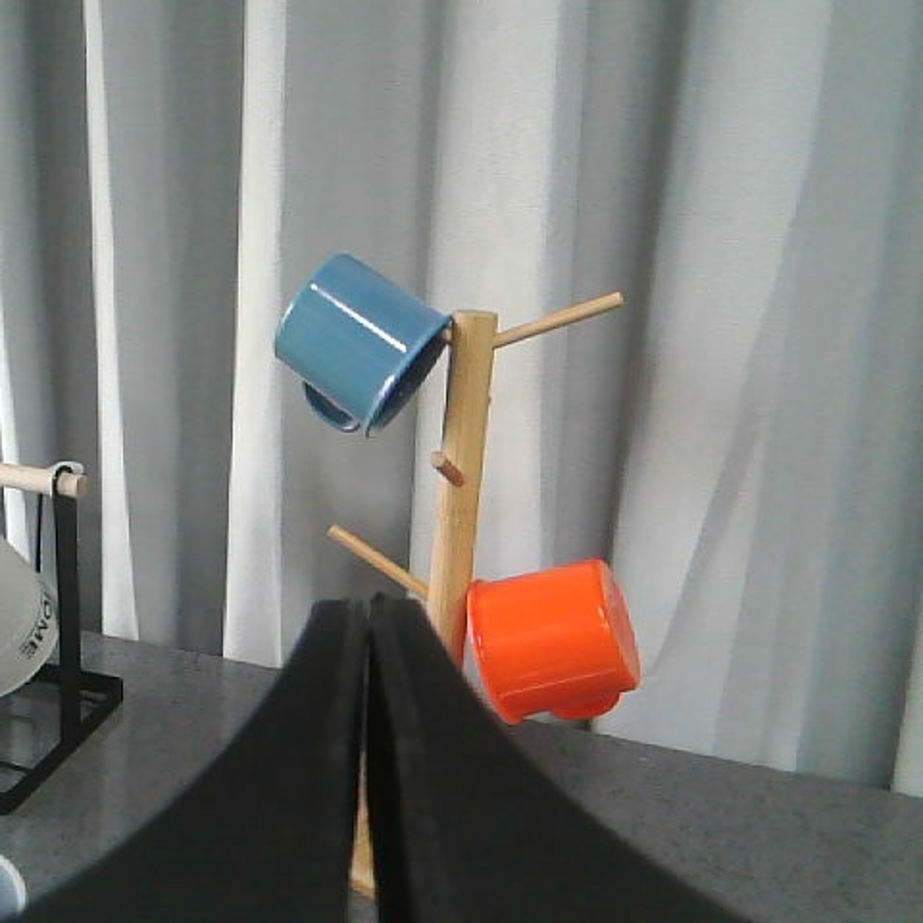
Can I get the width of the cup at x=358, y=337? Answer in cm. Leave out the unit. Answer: 7.6
